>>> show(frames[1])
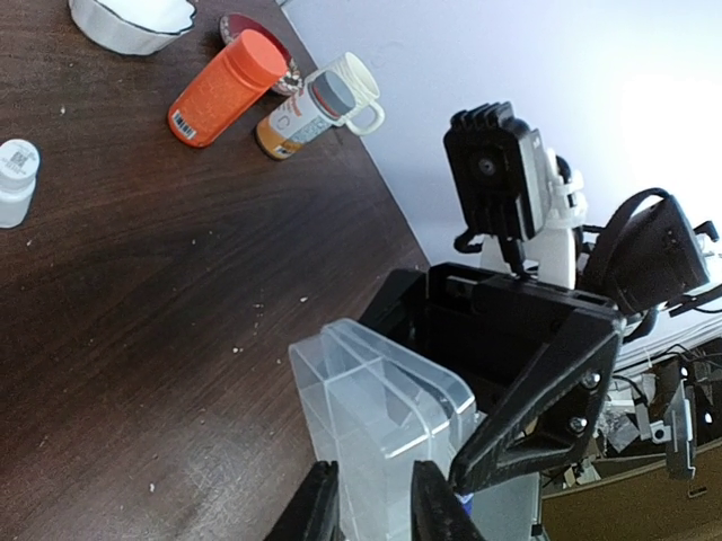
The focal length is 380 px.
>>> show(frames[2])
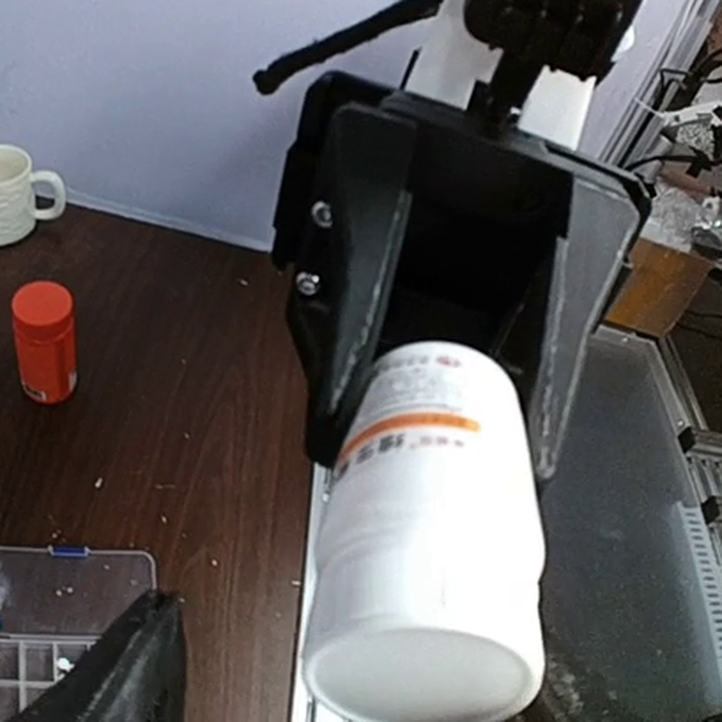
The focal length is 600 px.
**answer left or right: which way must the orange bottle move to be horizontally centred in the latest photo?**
right

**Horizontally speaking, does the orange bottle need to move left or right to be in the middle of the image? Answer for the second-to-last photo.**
right

